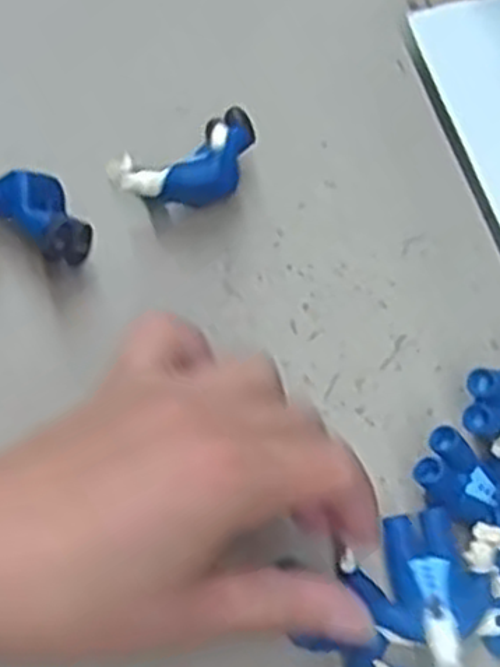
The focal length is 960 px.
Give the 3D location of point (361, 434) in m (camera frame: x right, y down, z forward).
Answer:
(0.041, 0.038, 0.361)

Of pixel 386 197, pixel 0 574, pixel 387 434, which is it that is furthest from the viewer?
pixel 386 197

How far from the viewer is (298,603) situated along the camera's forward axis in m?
0.283

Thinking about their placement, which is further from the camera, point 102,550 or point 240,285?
point 240,285

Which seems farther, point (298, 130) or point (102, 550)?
point (298, 130)

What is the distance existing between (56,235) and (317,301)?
0.107 meters

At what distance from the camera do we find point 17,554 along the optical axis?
0.252 meters

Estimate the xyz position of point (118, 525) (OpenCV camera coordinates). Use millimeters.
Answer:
(-35, 51, 256)

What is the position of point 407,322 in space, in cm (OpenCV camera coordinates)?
(6.2, -0.4, 38.5)

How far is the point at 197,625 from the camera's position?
274 mm

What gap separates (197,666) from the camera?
0.315 metres

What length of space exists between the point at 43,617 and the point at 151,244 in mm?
175

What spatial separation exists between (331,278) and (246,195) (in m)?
0.050

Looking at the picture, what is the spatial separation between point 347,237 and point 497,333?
0.233 feet

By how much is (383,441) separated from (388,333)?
45 millimetres

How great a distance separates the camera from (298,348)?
0.372 m

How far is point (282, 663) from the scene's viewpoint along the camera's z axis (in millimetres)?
317

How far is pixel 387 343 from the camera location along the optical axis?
38.0 centimetres

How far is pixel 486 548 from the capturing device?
1.047ft

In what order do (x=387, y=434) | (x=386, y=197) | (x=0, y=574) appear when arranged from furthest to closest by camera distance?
(x=386, y=197), (x=387, y=434), (x=0, y=574)

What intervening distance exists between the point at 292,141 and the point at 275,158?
1.3cm

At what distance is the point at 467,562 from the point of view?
0.319 meters

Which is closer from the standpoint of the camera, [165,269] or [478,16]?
[165,269]
